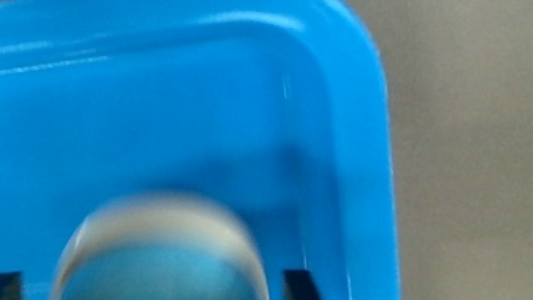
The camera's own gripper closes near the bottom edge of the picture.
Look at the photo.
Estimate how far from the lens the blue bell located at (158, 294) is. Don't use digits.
six inches
